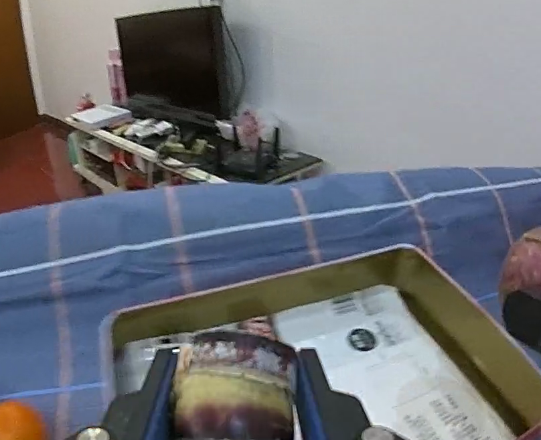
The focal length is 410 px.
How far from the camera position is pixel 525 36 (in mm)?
787

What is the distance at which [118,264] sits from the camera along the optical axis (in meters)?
0.260

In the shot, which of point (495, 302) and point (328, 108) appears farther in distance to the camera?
point (328, 108)

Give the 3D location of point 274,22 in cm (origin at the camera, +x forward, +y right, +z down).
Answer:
(135.6, 2.7, -71.2)

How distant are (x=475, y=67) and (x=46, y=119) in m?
4.136

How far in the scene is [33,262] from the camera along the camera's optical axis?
9.97 inches

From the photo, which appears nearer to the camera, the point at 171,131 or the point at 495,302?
the point at 495,302

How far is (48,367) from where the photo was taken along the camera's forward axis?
22.4cm

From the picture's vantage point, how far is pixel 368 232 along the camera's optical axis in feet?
0.964

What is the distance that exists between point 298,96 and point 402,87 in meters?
0.418

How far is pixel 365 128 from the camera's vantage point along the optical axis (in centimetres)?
126.5

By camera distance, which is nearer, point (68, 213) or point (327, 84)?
point (68, 213)

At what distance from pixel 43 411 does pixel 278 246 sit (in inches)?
7.44

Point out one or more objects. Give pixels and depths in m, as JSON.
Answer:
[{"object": "tin box", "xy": [469, 317], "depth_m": 0.217}]

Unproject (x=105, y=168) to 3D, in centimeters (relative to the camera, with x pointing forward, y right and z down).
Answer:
(204.2, -86.8, -28.6)

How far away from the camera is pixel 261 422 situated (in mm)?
86

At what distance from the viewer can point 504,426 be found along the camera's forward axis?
0.596 feet

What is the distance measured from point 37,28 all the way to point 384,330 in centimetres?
425.1
